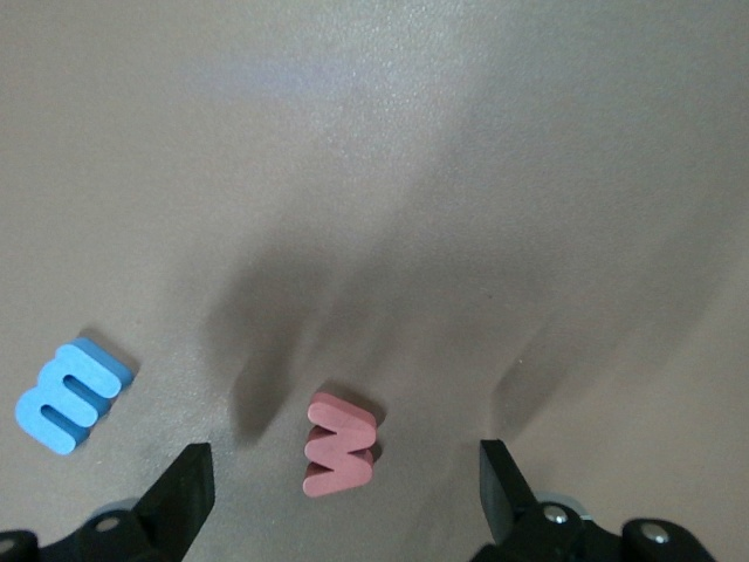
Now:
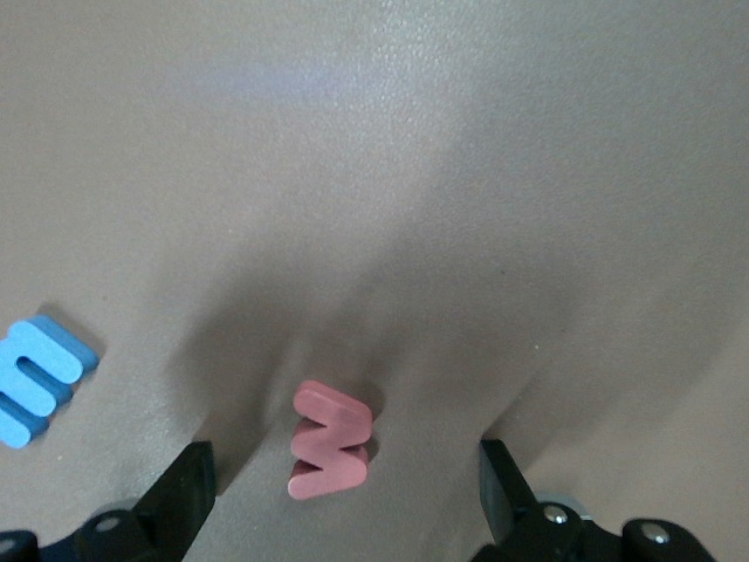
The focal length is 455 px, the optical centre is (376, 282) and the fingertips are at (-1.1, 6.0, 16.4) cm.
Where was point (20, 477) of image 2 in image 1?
[64, 479]
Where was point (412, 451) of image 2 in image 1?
[413, 452]
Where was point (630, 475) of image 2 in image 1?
[607, 457]
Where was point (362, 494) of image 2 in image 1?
[368, 491]
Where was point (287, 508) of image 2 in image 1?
[301, 504]
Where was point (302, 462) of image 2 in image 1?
[315, 464]
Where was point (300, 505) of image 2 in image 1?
[313, 501]
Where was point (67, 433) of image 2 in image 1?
[105, 441]
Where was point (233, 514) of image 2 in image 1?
[253, 510]
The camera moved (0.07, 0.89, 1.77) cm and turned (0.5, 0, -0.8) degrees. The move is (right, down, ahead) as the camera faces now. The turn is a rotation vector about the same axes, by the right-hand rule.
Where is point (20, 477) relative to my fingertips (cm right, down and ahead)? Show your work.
In image 1: (64, 479)
Lens distortion: small
Without the rotation = (64, 479) rotated by (-0.5, 0, 0.8) degrees = (60, 479)
Shift in x = 60 − 20 = 40 px
Pixels from centre = 60 − 376 = -316 px
Depth = (focal length × move right − pixels from centre × move ahead) ÷ shift = (455 × 0.07 − (-316) × 1.77) ÷ 40 = (31.85 − (-559.32)) ÷ 40 = 591.17 ÷ 40 = 14.8 cm
Right of the camera = (x − centre x) × depth ÷ focal length = (20 − 376) × 14.8 ÷ 455 = -11.6 cm
Down from the camera = (y − centre y) × depth ÷ focal length = (477 − 282) × 14.8 ÷ 455 = 6.3 cm
Offset = (right, down, depth) − fingertips = (-11.6, 6.3, 14.8) − (-1.1, 6.0, 16.4) = (-10.5, 0.3, -1.6) cm
Between the fingers? no
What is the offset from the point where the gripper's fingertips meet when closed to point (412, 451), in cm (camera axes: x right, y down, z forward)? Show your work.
In image 1: (413, 452)
Lens distortion: small
Without the rotation = (413, 452) rotated by (-0.5, 0, 0.8) degrees = (411, 457)
Shift in y = 457 − 451 = 6 px, too small to triangulate
Estimated depth ≈ 14.4 cm
Right of the camera = (x − centre x) × depth ÷ focal length = (412 − 376) × 14.4 ÷ 455 = 1.1 cm
Down from the camera = (y − centre y) × depth ÷ focal length = (451 − 282) × 14.4 ÷ 455 = 5.3 cm
Offset = (right, down, depth) − fingertips = (1.1, 5.3, 14.4) − (-1.1, 6.0, 16.4) = (2.2, -0.7, -2.0) cm
Between the fingers? maybe
